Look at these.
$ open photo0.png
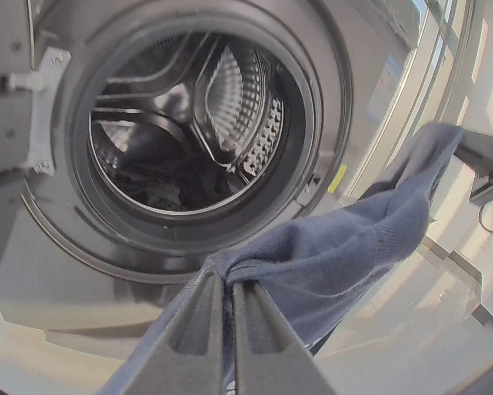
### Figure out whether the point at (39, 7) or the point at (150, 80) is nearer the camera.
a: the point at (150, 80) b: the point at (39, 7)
b: the point at (39, 7)

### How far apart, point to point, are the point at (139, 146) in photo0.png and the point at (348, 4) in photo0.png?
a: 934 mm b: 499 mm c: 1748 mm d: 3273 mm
b: 499 mm

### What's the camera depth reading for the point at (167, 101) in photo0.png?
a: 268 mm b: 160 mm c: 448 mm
c: 448 mm

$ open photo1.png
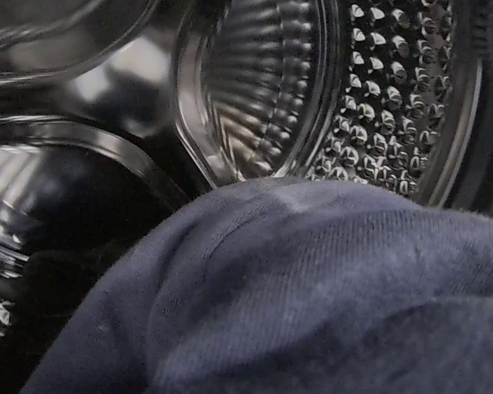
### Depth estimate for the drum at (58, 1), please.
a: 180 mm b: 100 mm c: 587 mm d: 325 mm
a: 180 mm

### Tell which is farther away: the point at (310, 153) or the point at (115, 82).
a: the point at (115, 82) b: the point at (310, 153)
b: the point at (310, 153)

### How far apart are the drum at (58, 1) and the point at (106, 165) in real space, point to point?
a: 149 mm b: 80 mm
a: 149 mm

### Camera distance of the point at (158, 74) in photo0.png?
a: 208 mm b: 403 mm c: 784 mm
b: 403 mm

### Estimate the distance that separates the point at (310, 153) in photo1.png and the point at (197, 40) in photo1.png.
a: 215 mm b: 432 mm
a: 215 mm

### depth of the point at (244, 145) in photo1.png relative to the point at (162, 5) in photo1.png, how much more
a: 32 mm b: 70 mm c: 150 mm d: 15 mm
c: 150 mm

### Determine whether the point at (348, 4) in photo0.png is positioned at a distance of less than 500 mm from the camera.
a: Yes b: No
a: Yes

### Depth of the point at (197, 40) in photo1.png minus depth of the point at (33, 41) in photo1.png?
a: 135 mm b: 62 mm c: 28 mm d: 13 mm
b: 62 mm

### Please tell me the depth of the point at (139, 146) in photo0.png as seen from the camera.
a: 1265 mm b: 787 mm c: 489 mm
c: 489 mm

